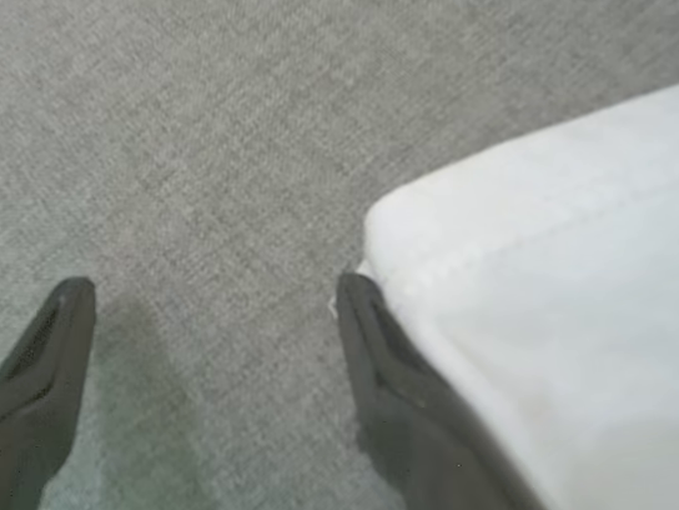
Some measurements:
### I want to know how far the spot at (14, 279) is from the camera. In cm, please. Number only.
11.1

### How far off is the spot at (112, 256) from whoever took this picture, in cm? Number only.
11.1

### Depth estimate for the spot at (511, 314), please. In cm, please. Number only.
10.6

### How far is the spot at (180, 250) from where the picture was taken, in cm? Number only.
11.1

